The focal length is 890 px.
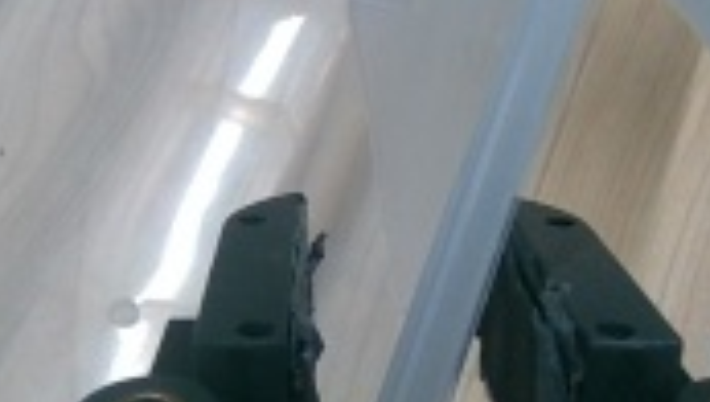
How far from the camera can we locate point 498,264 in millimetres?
100

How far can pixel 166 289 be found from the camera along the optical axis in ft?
0.601

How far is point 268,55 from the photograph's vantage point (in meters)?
0.208

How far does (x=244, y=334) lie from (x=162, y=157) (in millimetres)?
120

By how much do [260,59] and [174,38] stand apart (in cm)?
2.2

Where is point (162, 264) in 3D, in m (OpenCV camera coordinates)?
(-0.041, 0.014, 0.186)

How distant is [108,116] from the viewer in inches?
8.04

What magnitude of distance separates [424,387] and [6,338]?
0.403ft

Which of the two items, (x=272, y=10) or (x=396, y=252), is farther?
(x=272, y=10)

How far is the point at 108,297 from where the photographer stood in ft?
0.601

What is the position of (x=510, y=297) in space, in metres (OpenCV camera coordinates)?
(0.017, 0.010, 0.095)

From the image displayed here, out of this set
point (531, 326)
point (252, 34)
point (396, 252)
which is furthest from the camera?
point (252, 34)

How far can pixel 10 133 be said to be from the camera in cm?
20.5

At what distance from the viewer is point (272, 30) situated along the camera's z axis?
0.211 meters

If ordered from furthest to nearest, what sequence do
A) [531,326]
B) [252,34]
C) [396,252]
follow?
[252,34], [396,252], [531,326]

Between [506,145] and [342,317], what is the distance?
8.9 centimetres

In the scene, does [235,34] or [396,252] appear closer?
[396,252]

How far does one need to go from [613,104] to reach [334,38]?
0.209ft

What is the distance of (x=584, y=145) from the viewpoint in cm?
18.9

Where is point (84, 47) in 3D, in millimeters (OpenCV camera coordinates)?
(-64, -36, 214)

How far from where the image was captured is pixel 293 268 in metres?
0.097
